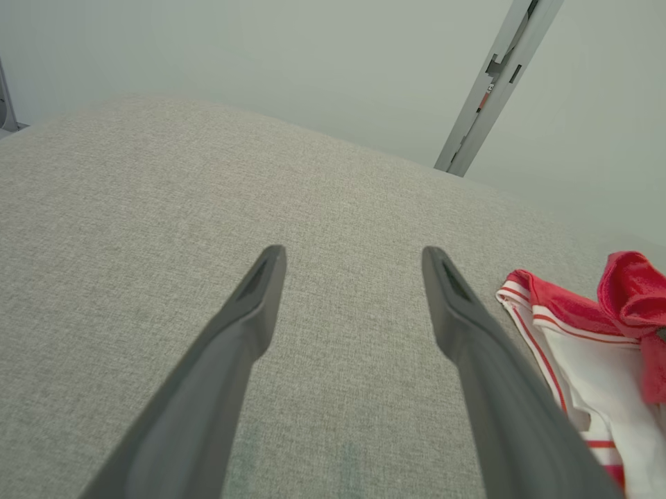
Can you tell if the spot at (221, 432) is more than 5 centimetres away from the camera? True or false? true
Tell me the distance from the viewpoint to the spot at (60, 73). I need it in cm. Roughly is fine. Estimated at 69 centimetres.
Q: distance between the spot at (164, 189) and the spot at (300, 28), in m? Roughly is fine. Approximately 0.50 metres.
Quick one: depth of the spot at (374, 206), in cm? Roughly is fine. Close to 32 centimetres.
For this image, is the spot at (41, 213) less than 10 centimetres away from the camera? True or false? false
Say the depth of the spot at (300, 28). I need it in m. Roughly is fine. Somewhere near 0.61 metres.
